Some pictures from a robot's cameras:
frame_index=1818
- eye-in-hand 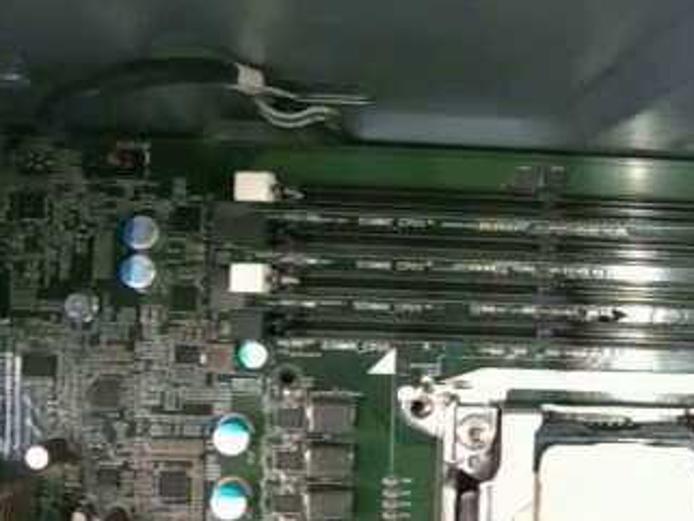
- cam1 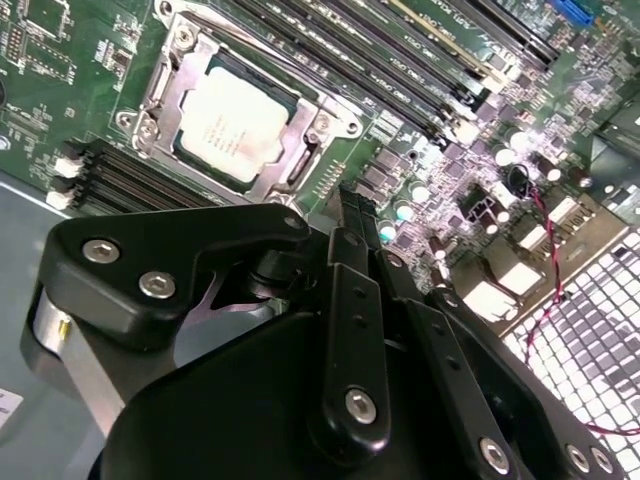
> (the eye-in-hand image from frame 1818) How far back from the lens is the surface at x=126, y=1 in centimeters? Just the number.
12.2
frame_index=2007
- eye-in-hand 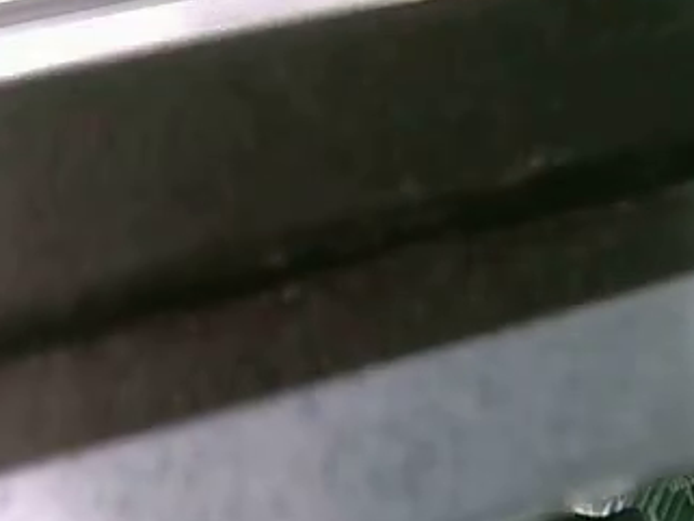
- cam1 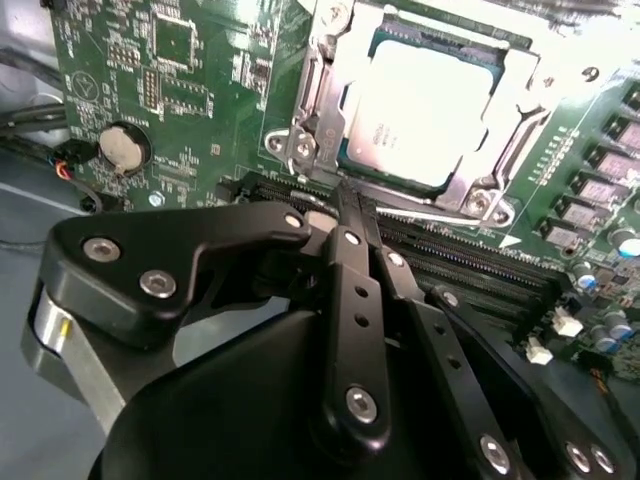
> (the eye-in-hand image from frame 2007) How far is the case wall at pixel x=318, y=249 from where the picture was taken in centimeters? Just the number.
2.8
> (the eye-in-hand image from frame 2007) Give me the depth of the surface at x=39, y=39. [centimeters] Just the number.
20.0
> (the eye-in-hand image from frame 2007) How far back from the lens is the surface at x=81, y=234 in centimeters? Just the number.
2.6
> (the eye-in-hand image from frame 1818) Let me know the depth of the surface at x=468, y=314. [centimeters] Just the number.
20.7
